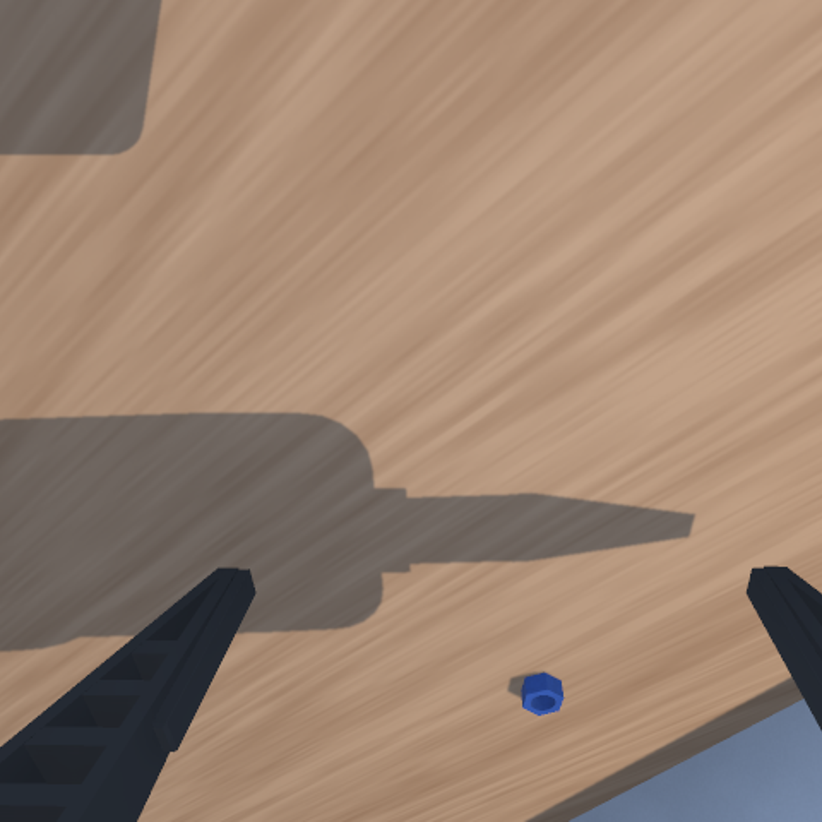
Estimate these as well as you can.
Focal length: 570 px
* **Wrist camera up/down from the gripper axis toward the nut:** Down
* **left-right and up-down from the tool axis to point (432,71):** 0.01 meters left; 0.09 meters up
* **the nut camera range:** 0.14 meters
